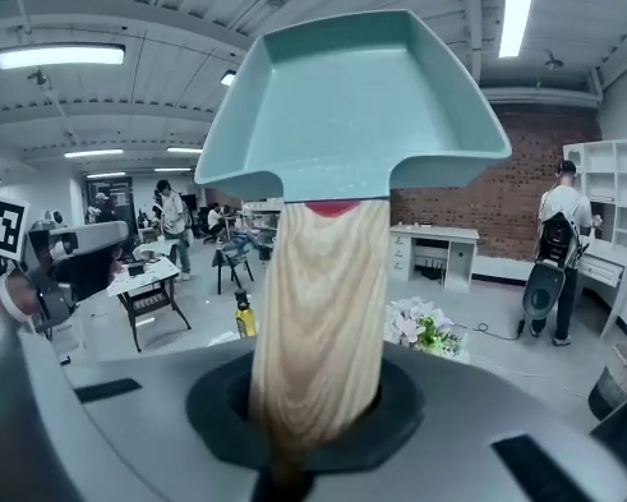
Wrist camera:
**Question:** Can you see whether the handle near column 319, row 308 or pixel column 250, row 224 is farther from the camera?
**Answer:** Pixel column 250, row 224

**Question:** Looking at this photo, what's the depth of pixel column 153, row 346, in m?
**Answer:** Roughly 1.518 meters

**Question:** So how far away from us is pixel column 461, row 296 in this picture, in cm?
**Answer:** Roughly 210.8 centimeters

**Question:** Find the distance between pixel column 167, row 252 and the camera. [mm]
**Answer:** Roughly 2250 millimeters

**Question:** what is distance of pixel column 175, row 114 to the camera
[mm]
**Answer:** Roughly 2447 millimeters

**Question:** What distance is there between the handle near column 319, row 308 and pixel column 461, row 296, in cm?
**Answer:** Roughly 284.9 centimeters

